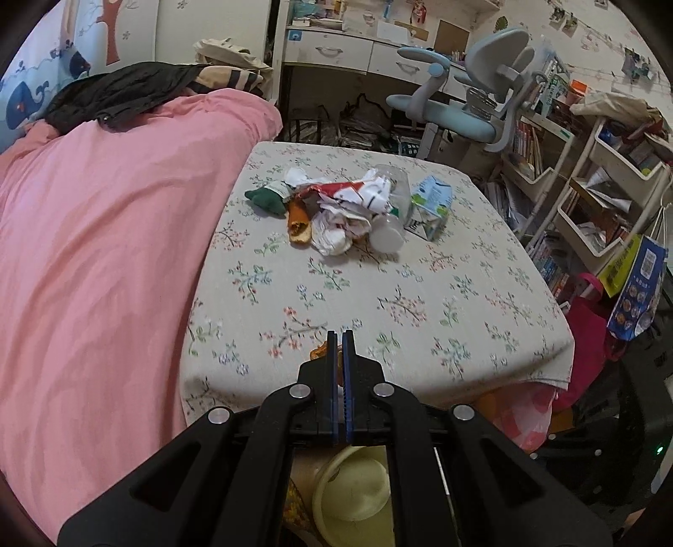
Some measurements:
Prompt: Checking: how far is the surface at [174, 322] from my camera right now? No need to be exact.
Response: approx. 185 millimeters

Prompt: How much deeper does the surface at [191, 258] sit in the image than the surface at [387, 370]? No need to be exact.
Response: approx. 34 millimeters

Prompt: Which is farther from the spot the photo was taken from, the surface at [311, 285] or the surface at [241, 106]?
Response: the surface at [241, 106]

